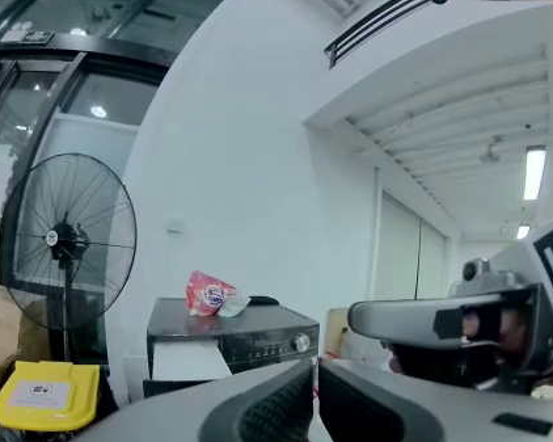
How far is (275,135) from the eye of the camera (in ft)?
5.492

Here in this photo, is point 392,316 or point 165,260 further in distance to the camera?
point 165,260

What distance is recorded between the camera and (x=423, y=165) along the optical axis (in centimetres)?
229.5

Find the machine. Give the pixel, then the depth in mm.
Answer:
[245, 342], 540 mm

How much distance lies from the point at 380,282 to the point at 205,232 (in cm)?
219.8

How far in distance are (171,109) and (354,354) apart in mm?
2425

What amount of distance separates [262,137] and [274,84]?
0.601m

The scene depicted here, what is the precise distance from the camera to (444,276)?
136.63 inches

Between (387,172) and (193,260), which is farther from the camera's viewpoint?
(387,172)

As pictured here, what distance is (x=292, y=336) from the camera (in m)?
0.622

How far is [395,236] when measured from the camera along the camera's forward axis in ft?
8.484

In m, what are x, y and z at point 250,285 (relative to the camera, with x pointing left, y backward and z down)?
(0.195, -1.395, 0.462)

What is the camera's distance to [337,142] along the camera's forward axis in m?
2.042

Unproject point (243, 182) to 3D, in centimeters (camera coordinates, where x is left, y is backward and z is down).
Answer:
(24.6, -148.6, -28.1)

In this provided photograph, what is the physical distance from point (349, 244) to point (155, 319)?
1799 millimetres

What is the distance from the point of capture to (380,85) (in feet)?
4.114

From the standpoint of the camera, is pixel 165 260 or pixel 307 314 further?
pixel 307 314

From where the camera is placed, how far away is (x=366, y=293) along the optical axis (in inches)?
77.52
